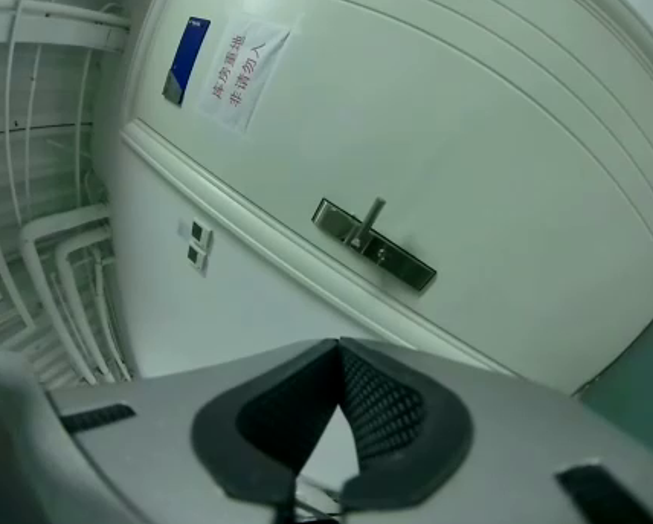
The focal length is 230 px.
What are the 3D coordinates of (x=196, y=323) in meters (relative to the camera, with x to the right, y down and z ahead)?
(-0.593, 0.290, 0.990)

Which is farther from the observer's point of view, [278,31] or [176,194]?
[176,194]

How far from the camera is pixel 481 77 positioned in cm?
30.6

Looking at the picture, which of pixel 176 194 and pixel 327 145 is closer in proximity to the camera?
pixel 327 145

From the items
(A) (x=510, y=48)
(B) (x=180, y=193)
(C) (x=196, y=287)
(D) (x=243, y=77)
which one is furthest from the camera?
(C) (x=196, y=287)

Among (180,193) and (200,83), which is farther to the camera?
(180,193)

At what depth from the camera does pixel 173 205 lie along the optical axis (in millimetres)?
741

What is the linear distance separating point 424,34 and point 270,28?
36.7cm

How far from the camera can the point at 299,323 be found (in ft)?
2.421

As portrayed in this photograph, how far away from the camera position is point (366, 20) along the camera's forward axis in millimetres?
322

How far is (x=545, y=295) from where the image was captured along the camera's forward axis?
44.3 cm

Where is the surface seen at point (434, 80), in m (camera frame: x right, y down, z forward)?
(0.213, -0.356, 0.343)

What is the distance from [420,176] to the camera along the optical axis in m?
0.440

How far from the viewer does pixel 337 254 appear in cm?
58.8

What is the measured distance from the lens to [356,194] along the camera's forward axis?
0.505 meters

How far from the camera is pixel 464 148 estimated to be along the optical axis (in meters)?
0.383

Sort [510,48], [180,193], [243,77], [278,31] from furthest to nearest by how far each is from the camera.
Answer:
[180,193]
[243,77]
[278,31]
[510,48]

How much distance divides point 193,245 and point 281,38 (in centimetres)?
70.4

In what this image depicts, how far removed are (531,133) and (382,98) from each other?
323 mm

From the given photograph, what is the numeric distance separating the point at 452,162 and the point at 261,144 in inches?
17.94

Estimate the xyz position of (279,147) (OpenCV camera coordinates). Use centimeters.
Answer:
(-11.8, -27.7, 51.6)

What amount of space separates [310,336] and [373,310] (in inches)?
9.85

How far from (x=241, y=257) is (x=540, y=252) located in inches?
32.11
